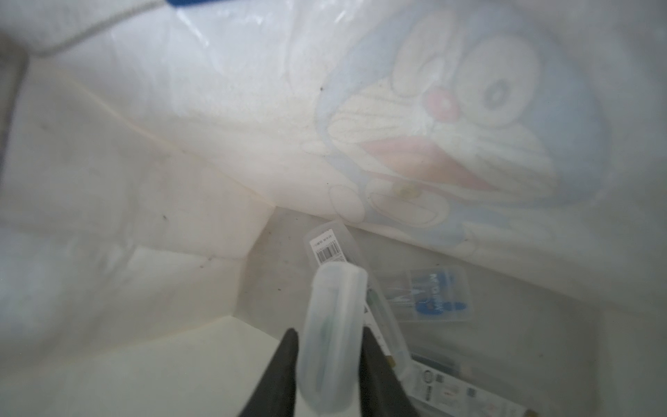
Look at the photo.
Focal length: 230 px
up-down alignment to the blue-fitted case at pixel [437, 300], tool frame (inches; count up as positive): -2.8
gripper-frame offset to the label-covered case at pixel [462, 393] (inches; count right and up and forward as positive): [3.9, -4.1, 1.4]
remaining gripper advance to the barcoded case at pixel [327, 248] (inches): 3.7
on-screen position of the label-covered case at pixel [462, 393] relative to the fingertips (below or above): below
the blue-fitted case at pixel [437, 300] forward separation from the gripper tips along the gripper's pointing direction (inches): 3.4
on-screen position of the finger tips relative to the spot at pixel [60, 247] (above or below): below
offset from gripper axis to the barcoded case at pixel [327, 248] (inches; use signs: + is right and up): [-0.1, -1.0]
